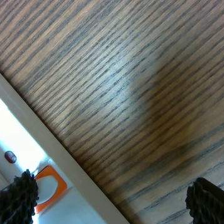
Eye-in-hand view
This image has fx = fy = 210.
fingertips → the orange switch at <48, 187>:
3.9 centimeters
